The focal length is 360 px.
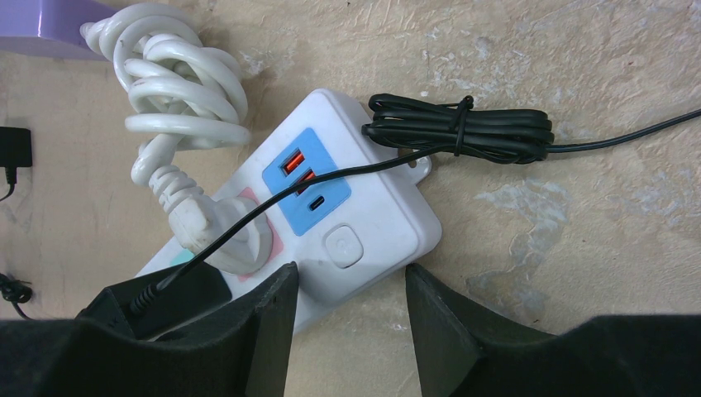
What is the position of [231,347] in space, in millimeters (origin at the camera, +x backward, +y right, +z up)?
(-67, -24, -27)

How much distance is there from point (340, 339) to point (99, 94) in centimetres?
25.6

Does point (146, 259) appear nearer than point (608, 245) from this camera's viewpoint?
No

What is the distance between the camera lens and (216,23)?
0.679 ft

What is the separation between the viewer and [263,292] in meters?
0.106

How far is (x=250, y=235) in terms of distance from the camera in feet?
0.504

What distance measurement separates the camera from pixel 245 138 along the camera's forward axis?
16.4 cm

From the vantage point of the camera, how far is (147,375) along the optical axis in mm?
45

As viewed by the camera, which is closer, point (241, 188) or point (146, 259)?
point (241, 188)

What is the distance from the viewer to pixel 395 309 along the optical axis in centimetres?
16.7

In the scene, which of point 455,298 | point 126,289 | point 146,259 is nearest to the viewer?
point 455,298

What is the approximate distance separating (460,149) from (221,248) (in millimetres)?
101

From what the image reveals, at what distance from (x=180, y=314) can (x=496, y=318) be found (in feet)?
0.427

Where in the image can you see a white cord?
[186, 91]

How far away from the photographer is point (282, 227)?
0.154 meters

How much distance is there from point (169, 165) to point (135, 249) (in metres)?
0.145

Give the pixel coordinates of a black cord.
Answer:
[463, 128]

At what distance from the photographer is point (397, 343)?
16.8cm

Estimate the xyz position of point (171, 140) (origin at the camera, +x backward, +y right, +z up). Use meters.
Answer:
(-0.152, -0.079, 0.027)
